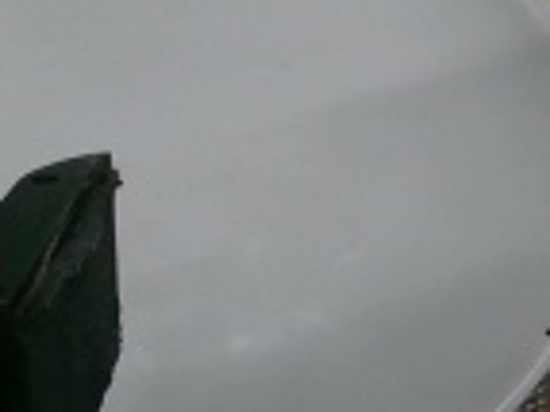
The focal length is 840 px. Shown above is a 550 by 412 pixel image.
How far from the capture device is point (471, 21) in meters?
0.21

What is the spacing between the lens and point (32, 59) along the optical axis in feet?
0.65

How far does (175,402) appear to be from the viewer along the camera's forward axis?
0.490 ft

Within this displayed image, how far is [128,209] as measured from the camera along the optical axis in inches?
6.84

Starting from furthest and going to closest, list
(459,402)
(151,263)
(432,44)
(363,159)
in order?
1. (432,44)
2. (363,159)
3. (151,263)
4. (459,402)

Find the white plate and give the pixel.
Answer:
(78,148)

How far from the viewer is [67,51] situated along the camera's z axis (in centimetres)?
20.0

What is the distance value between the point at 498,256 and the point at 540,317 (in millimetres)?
19

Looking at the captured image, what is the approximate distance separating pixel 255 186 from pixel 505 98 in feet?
0.21

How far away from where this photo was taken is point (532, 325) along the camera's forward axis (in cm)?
15.1

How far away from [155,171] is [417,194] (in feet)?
0.19

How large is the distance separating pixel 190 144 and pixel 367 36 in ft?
0.19

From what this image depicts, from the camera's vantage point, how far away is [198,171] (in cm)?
18.2

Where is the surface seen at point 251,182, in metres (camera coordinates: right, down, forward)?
(-0.005, -0.005, 0.181)

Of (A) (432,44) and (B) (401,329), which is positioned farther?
(A) (432,44)

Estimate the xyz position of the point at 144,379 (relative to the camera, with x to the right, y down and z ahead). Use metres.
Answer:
(-0.024, 0.031, 0.152)

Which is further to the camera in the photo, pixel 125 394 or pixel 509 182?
pixel 509 182

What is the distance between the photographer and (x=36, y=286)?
0.07 metres
